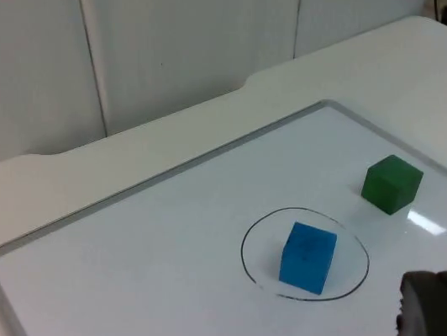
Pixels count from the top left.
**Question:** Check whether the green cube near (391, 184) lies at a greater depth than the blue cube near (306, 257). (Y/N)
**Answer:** Y

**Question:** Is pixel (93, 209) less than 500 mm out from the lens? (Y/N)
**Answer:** N

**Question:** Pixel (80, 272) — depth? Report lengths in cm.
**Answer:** Roughly 57.9 cm.

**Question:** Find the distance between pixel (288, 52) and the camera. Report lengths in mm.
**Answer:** It's roughly 980 mm from the lens.

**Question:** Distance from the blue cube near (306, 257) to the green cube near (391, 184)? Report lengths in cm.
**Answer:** 16.7 cm

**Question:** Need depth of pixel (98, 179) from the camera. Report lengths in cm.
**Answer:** Approximately 70.3 cm.

